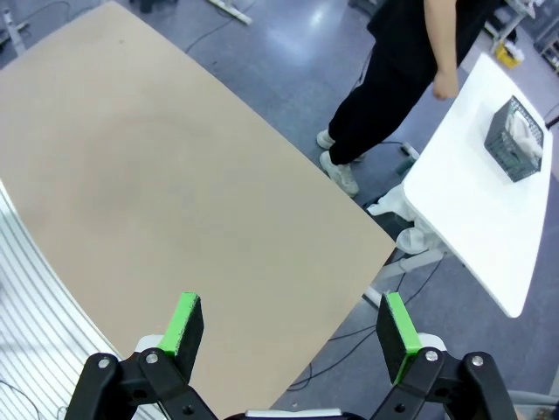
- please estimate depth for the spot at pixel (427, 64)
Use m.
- about 0.902 meters
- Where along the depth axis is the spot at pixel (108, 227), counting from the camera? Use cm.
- about 58.7 centimeters
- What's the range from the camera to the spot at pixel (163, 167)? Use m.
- about 0.657 meters
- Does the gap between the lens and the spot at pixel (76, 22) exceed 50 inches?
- no
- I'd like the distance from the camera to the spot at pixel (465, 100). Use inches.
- about 40.4 inches
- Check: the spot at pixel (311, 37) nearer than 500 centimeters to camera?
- yes
